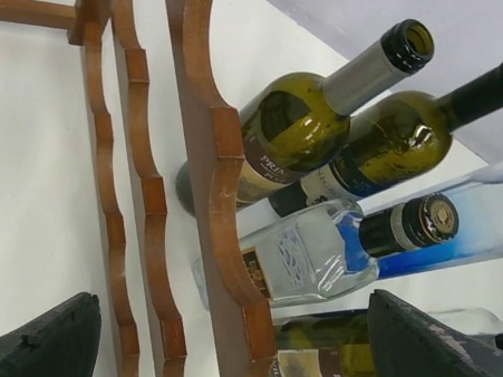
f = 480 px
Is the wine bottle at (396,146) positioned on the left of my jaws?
no

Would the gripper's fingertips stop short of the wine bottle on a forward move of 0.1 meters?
yes

